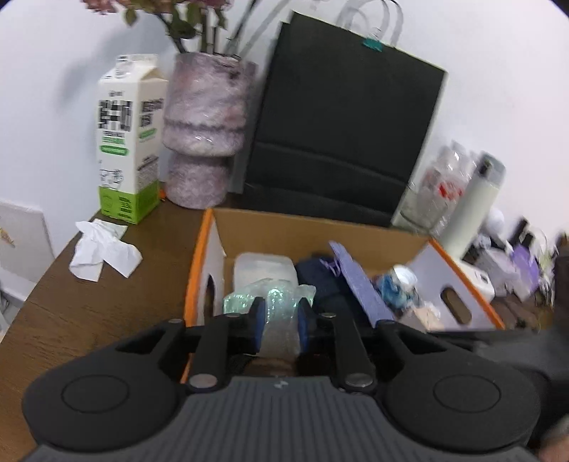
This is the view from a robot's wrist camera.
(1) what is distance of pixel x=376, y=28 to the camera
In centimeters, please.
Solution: 33.8 centimeters
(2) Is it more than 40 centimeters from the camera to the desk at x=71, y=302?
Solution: nope
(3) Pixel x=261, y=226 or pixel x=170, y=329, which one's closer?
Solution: pixel x=170, y=329
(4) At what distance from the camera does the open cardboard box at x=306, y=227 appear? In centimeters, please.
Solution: 31.8 centimeters
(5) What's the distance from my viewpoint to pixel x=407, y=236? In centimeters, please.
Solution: 35.3 centimeters
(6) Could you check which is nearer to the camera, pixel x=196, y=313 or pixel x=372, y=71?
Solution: pixel x=196, y=313
